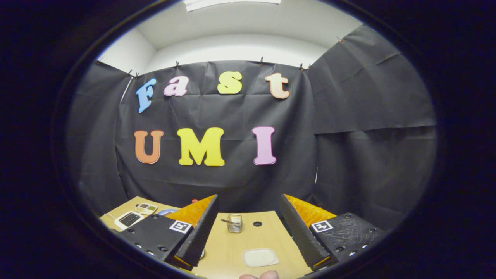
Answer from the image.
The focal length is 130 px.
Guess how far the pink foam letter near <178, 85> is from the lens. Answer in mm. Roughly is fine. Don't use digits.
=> eight hundred twenty-two millimetres
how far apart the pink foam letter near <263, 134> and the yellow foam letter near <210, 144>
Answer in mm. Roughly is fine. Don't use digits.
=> three hundred ninety-one millimetres
